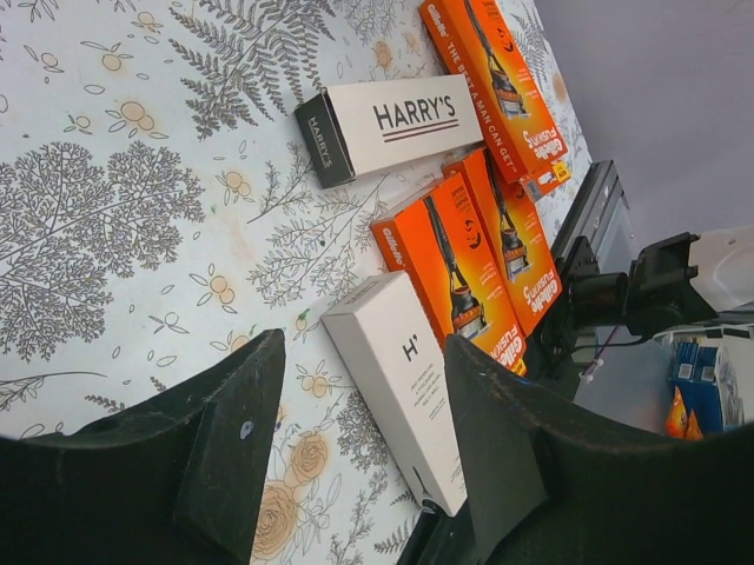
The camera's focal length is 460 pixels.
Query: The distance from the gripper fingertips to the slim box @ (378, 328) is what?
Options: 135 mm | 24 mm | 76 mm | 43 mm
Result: 135 mm
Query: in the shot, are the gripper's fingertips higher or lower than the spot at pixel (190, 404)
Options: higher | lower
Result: higher
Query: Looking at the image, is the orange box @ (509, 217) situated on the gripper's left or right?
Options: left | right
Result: right
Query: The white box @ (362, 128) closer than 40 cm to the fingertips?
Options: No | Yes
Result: Yes
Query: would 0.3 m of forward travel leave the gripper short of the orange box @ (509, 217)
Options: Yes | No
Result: No
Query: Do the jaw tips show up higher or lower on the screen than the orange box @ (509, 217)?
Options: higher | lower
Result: lower
